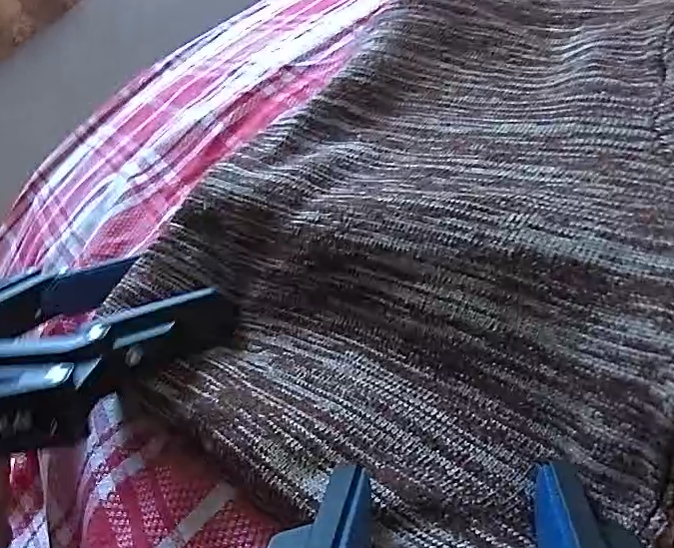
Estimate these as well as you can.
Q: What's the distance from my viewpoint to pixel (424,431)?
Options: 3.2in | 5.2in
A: 5.2in
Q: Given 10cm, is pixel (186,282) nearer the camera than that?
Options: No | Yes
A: No
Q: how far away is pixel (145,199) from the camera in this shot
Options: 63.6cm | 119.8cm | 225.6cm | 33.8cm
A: 33.8cm
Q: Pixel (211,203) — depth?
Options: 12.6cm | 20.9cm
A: 20.9cm
